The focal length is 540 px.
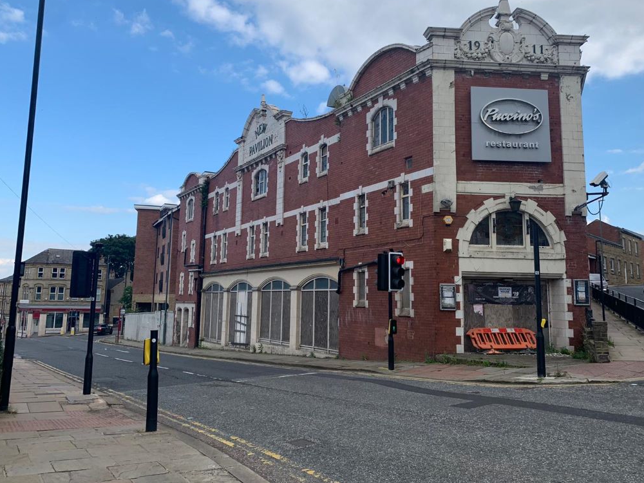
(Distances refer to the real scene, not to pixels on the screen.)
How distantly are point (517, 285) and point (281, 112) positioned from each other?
56.4ft

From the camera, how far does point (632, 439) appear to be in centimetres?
718

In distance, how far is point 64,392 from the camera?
13.8 meters

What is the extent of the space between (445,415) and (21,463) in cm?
629

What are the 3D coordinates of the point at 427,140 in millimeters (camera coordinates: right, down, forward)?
(3876, -3686, 19788)

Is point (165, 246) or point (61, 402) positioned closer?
point (61, 402)

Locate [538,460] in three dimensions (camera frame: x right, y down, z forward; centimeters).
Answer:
(257, 260, 643)

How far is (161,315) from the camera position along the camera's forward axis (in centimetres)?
4704

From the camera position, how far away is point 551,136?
19.4 meters

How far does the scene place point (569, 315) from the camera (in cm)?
1857

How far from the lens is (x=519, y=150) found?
19314mm

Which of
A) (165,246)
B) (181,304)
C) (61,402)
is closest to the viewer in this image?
(61,402)

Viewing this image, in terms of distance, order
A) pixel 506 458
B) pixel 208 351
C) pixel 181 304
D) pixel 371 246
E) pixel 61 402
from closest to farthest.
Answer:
1. pixel 506 458
2. pixel 61 402
3. pixel 371 246
4. pixel 208 351
5. pixel 181 304

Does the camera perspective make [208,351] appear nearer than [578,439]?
No

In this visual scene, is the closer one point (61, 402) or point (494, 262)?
point (61, 402)

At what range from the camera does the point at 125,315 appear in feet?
194

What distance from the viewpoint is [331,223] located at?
25.6 metres

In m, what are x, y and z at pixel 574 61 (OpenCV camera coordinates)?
(9.29, -6.62, 19.76)

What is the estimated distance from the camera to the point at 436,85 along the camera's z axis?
64.4ft

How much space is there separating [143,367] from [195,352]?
37.2ft

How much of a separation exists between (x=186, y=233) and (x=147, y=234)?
1743cm

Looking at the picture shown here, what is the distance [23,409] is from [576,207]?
57.5 feet

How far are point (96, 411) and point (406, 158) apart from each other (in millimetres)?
14272
